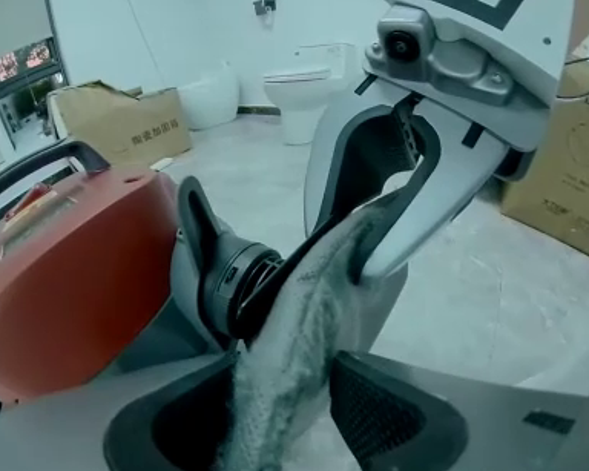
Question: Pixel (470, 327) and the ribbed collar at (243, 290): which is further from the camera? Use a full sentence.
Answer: In terms of distance to the camera, between pixel (470, 327) and the ribbed collar at (243, 290) the larger belongs to pixel (470, 327).

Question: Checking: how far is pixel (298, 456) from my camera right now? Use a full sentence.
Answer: The range from the camera to pixel (298, 456) is 320 mm.

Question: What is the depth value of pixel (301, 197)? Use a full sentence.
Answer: Seen from the camera, pixel (301, 197) lies at a depth of 957 mm.

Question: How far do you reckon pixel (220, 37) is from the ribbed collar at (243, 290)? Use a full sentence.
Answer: In the real scene, pixel (220, 37) and the ribbed collar at (243, 290) are separated by 2975 mm, point to point.

